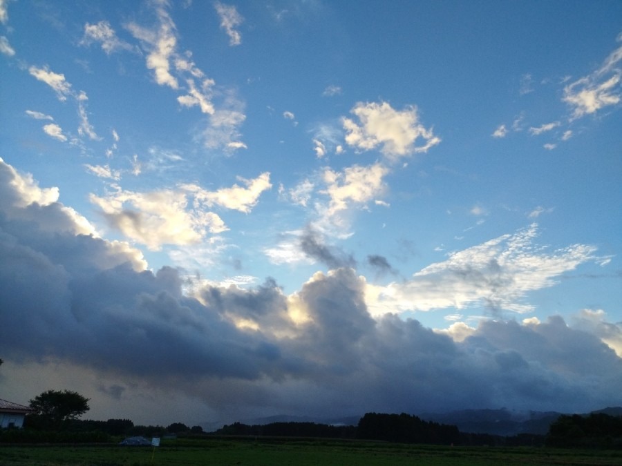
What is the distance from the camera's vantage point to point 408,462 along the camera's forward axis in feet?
168

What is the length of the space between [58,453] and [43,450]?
6.27 metres

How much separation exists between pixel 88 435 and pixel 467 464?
5288 centimetres

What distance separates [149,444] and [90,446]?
522 inches

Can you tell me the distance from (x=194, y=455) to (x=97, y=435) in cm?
3017

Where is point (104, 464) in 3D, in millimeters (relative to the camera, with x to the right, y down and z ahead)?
(-14378, 16083, 31391)

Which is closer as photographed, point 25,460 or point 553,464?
point 25,460

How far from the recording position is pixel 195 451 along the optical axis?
56969 millimetres

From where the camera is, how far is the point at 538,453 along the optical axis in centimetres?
7906

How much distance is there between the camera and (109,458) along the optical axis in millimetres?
38062

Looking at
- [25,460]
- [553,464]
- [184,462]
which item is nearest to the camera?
[25,460]

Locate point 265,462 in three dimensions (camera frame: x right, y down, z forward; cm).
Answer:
(-433, 2163, 4259)

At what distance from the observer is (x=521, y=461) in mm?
57031

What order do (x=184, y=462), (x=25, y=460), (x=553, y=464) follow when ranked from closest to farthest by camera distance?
(x=25, y=460), (x=184, y=462), (x=553, y=464)

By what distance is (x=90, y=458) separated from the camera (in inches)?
1451

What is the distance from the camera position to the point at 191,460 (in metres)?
40.5

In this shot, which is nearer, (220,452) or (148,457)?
(148,457)

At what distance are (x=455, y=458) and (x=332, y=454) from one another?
17971 mm

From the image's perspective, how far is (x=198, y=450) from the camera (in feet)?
201

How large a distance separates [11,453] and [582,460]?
2651 inches

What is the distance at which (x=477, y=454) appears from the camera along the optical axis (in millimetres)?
78250

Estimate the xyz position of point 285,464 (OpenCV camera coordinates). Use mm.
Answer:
(-2391, 21358, 41688)
